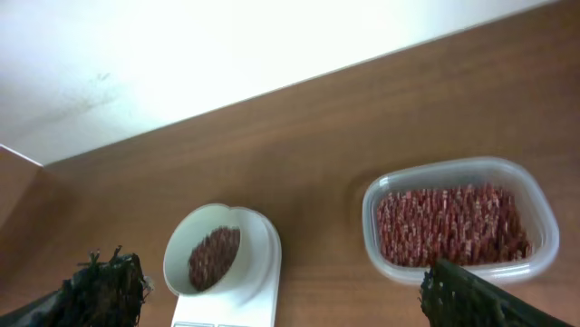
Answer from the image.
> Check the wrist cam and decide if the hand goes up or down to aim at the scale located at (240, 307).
To point straight at the scale, the robot's hand shifts in its camera picture down.
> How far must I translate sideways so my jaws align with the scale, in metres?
With respect to the gripper tips, the lateral displacement of the scale is 0.061 metres to the left.
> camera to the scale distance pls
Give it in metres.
The scale is at a depth of 0.374 metres.
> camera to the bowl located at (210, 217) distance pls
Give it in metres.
Seen from the camera, the bowl located at (210, 217) lies at a depth of 0.420 metres.
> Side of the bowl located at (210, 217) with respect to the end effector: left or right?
Measured against the claw, the bowl located at (210, 217) lies left.
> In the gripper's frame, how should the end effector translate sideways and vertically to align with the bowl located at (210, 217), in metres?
To line the gripper up with the bowl located at (210, 217) in its own frame, it should move 0.112 metres to the left and 0.174 metres down.
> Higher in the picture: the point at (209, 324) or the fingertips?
The fingertips are higher in the picture.
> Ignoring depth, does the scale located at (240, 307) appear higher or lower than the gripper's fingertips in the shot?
The scale located at (240, 307) is lower in the shot.
